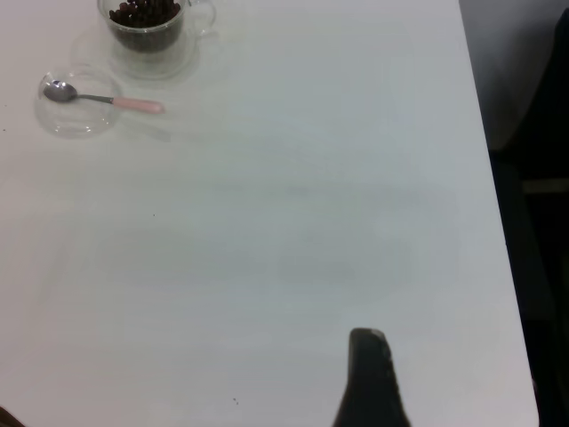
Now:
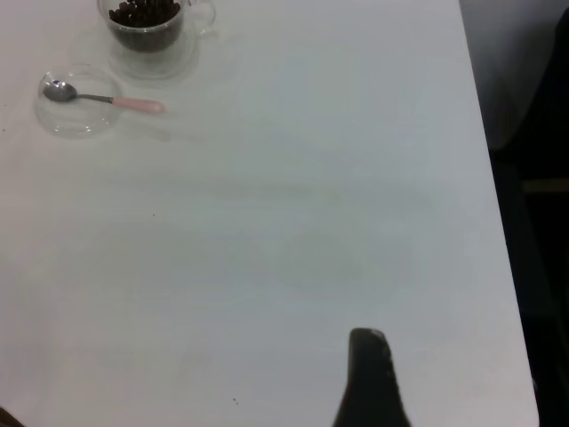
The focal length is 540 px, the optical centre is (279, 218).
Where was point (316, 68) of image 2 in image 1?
[315, 69]
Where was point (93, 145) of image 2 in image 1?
[93, 145]
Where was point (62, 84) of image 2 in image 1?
[63, 84]
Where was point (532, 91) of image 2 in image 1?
[532, 91]
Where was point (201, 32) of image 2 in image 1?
[201, 32]
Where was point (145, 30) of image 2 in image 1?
[145, 31]
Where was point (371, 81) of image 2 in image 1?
[370, 81]
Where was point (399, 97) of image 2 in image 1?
[399, 97]
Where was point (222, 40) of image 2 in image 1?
[222, 40]
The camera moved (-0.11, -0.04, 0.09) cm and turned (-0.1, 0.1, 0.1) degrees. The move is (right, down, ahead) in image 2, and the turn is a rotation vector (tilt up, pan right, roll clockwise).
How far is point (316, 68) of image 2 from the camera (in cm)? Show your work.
Match in image 1: (315, 69)
Lens distortion: small
Corrected for the turn = (315, 69) rotated by (0.1, -0.1, -0.1) degrees = (314, 68)
Parallax in x = 314 - 316 = -2 px, too small to triangulate
Depth ~ 59.9 cm
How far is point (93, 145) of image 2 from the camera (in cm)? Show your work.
Match in image 1: (93, 145)
Lens distortion: small
Corrected for the turn = (93, 145) rotated by (0.1, -0.1, -0.1) degrees = (92, 144)
Parallax in x = 92 - 93 = -1 px, too small to triangulate
Depth ~ 53.4 cm
